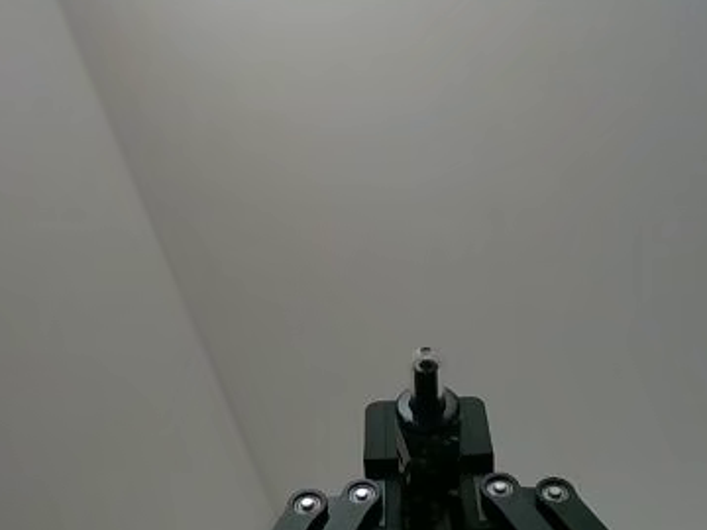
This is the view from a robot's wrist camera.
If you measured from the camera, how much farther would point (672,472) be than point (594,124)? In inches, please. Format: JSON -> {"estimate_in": 3.2}
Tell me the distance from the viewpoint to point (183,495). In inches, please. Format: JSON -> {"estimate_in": 34.7}
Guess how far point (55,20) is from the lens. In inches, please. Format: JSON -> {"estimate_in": 31.3}
